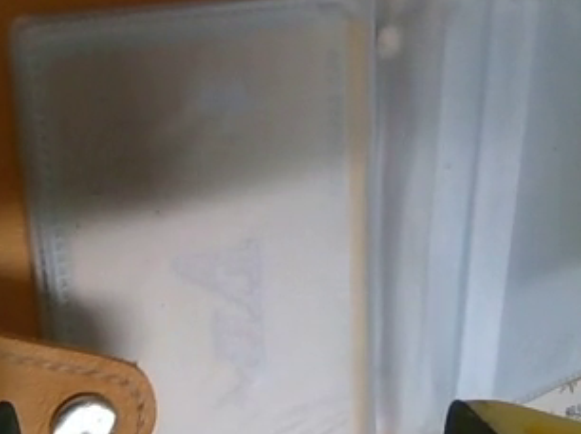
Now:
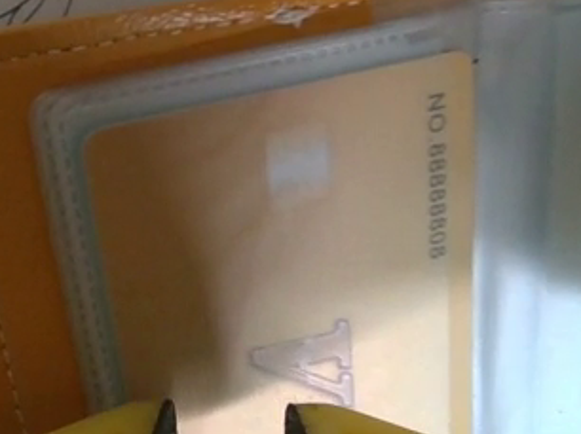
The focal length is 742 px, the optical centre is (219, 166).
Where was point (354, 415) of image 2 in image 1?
moved
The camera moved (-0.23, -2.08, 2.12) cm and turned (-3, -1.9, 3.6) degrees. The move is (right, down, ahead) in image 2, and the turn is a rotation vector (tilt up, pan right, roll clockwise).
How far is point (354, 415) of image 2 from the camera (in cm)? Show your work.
Same point in image 1: it moved, so can't triangulate
Estimated depth ≈ 8.3 cm
